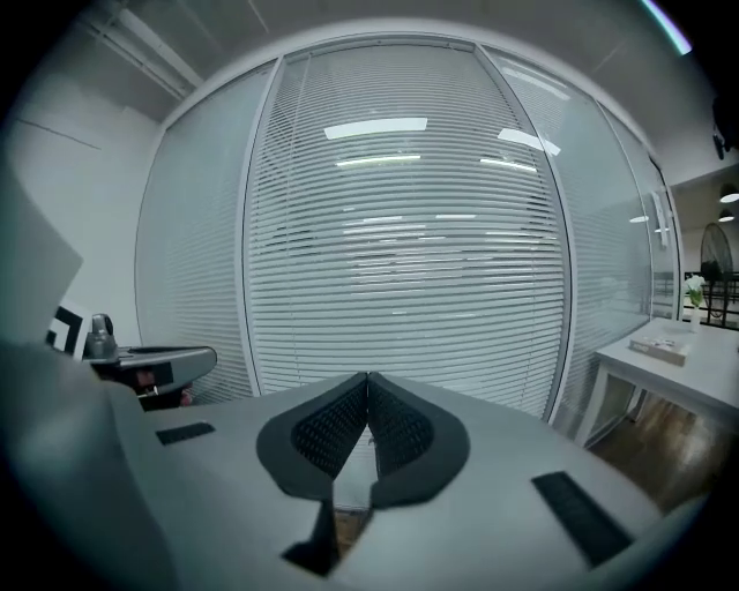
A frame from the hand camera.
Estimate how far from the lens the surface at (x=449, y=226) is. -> approx. 14.8 inches
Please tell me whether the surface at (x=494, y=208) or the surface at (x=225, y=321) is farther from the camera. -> the surface at (x=225, y=321)
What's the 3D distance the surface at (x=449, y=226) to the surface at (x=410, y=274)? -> approx. 5.8 inches
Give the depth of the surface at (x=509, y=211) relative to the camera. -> approx. 14.0 inches
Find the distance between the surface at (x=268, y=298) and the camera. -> approx. 16.8 inches
